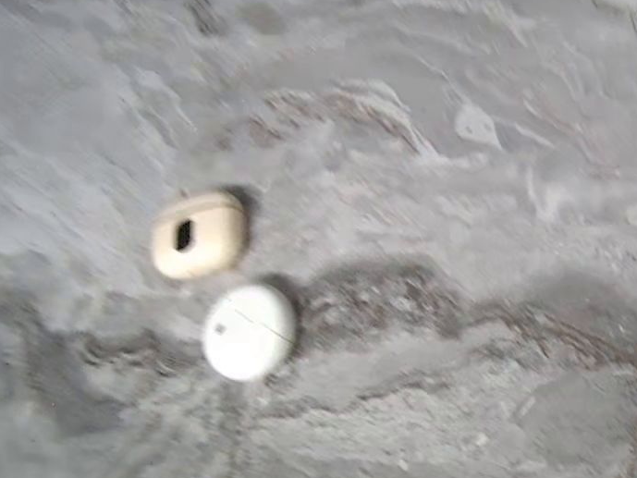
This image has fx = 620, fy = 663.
[request] In this image, is point (477, 119) over 9 inches away from the camera?
[reply] Yes
[request] How long would a straight line from point (46, 64) to point (193, 37) be? Report lengths in inches.
[reply] It comes to 5.2 inches.
[request] between point (549, 447) and point (193, 37) which is further from camera
[reply] Point (193, 37), it's more distant.
[request] how far away is point (340, 429) from the camera in this shot
Report lengths in inches.
[reply] Maybe 12.4 inches.
